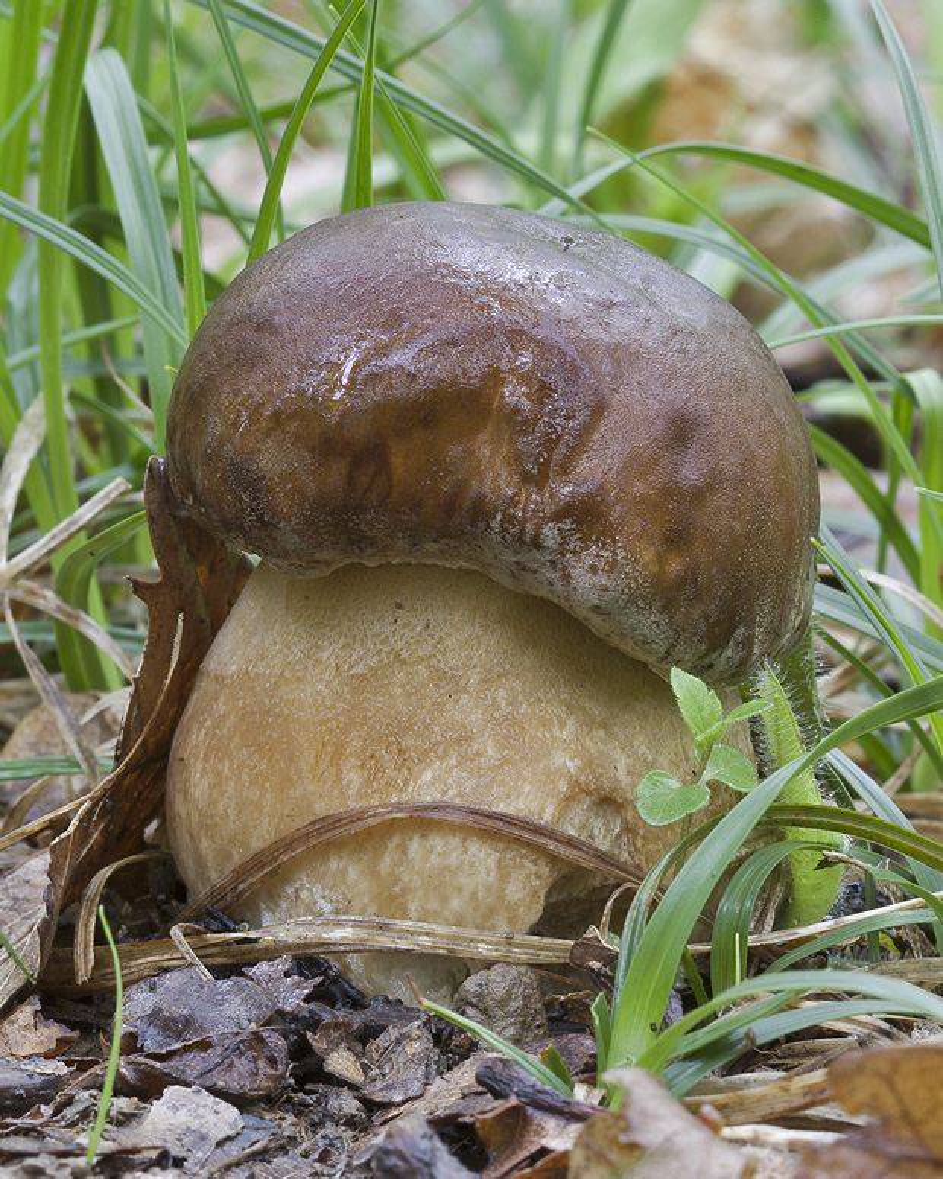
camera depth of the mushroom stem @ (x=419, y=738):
9.8 inches
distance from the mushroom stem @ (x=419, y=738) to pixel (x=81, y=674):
3.8 inches
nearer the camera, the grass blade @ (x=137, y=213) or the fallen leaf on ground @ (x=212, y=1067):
the fallen leaf on ground
